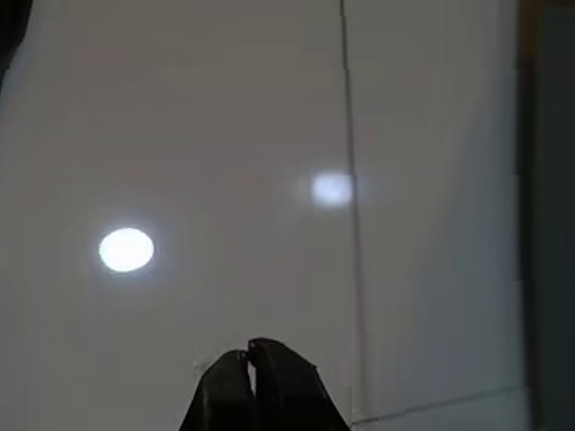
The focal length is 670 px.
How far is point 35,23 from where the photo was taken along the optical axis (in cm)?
56.3

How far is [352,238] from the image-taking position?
0.714 m

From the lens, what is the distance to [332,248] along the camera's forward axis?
71.1 cm

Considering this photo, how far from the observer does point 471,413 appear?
2.781 ft

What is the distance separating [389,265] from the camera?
741 millimetres

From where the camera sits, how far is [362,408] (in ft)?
2.542

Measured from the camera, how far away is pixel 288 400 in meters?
0.087

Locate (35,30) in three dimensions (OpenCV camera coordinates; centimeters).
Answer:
(-21.9, -16.2, 56.5)

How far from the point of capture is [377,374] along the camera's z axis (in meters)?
0.774

